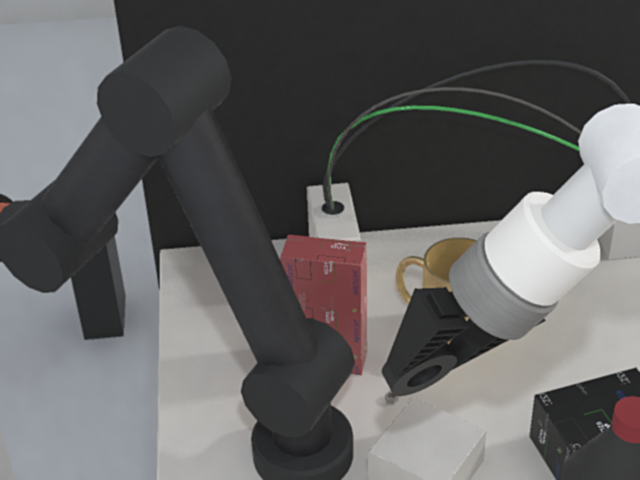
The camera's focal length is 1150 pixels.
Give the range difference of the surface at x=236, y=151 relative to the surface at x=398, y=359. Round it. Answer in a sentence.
From the viewpoint, the surface at x=236, y=151 is farther than the surface at x=398, y=359 by approximately 0.5 metres.

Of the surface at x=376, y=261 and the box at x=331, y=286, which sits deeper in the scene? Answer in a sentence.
Checking the surface at x=376, y=261 against the box at x=331, y=286, the farther from the camera turns out to be the surface at x=376, y=261.

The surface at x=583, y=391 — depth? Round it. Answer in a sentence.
The camera is separated from the surface at x=583, y=391 by 1.2 metres.

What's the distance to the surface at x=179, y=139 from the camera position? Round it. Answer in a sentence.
The z-distance from the camera to the surface at x=179, y=139 is 1.0 metres.

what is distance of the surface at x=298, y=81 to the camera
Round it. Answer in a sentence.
From where the picture was taken, the surface at x=298, y=81 is about 1.3 metres away.

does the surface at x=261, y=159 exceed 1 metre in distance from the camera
Yes.

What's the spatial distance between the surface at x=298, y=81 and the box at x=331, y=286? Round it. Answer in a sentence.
The direct distance between the surface at x=298, y=81 and the box at x=331, y=286 works out to 0.3 metres.

